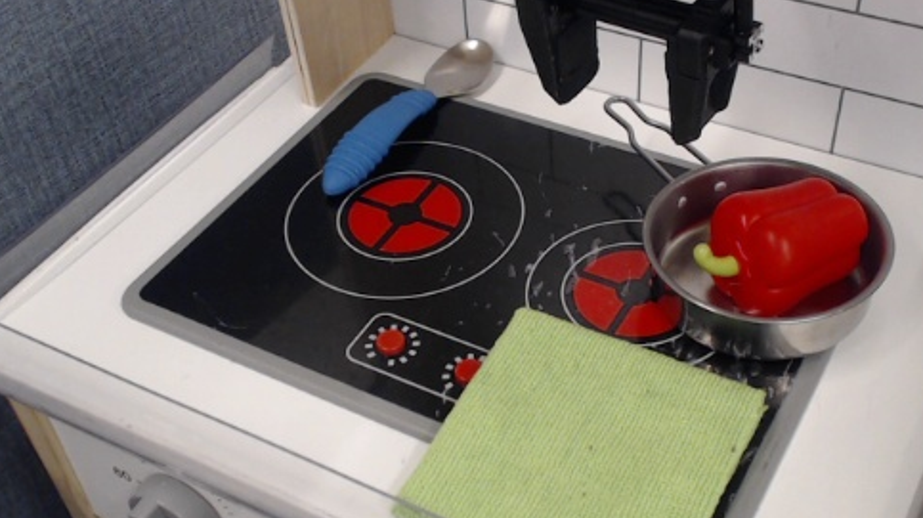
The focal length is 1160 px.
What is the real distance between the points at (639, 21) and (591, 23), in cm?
4.3
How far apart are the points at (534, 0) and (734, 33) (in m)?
0.075
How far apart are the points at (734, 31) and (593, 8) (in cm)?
5.6
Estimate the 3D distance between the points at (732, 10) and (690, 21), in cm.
1.5
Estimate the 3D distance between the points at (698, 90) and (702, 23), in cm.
2.3
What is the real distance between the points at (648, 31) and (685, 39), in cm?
2.4
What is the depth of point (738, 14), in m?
0.376
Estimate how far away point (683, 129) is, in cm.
41.3
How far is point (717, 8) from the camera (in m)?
0.380
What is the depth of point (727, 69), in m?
0.413
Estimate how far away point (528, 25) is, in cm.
42.3
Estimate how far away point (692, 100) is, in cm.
39.9
